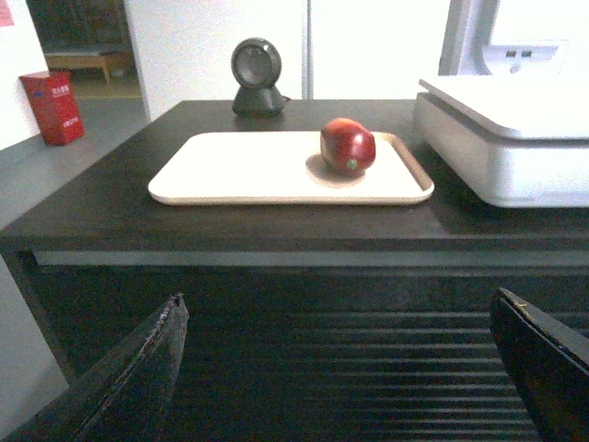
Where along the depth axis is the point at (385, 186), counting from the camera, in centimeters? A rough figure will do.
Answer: 41 centimeters
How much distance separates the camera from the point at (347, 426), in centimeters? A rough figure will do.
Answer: 44 centimeters
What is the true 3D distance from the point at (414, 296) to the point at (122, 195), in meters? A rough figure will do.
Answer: 0.33 meters
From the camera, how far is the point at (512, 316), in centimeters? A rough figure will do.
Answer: 9 centimeters
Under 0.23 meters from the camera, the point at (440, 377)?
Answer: no
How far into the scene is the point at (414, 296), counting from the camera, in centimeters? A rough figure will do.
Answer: 35 centimeters
